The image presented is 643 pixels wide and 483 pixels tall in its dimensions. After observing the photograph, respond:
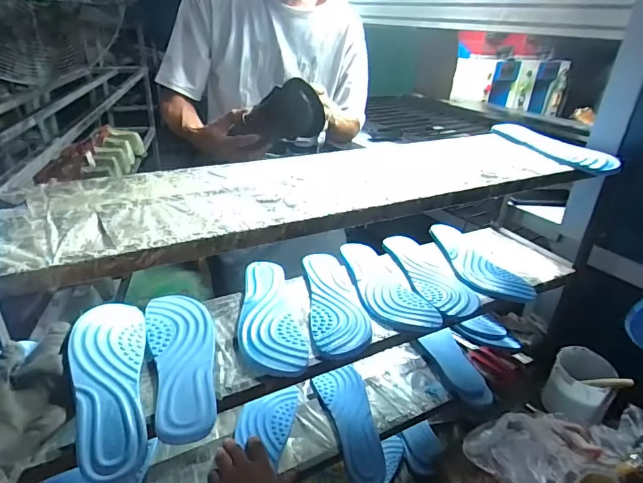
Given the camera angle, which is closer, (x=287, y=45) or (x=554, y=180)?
(x=554, y=180)

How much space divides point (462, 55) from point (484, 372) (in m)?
1.61

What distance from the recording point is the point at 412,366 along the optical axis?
804 mm

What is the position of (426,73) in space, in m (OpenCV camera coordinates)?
(0.488, -0.784, 1.978)

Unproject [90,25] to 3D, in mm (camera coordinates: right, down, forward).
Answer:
(-934, -871, 1716)

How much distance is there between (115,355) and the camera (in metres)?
0.51

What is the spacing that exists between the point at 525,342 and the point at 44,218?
0.82 metres

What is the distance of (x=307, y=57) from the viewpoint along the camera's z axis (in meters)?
1.05

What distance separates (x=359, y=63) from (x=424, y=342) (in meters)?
0.71

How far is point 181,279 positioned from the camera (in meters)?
0.97

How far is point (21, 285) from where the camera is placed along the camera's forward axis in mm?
328

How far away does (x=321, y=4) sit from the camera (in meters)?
1.02

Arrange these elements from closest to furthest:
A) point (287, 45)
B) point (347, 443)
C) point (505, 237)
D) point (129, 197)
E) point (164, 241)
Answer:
1. point (164, 241)
2. point (129, 197)
3. point (347, 443)
4. point (505, 237)
5. point (287, 45)

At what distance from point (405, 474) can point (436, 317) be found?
410mm

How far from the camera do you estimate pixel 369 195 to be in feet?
1.61

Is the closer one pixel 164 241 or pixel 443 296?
pixel 164 241

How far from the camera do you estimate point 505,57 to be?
201.4 cm

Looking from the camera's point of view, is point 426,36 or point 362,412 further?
point 426,36

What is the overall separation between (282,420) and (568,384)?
449mm

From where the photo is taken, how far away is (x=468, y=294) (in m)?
0.67

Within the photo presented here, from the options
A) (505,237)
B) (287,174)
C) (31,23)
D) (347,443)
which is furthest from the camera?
(31,23)

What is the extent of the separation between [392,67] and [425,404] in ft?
5.76

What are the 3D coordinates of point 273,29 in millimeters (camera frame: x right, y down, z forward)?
(-114, -500, 1000)
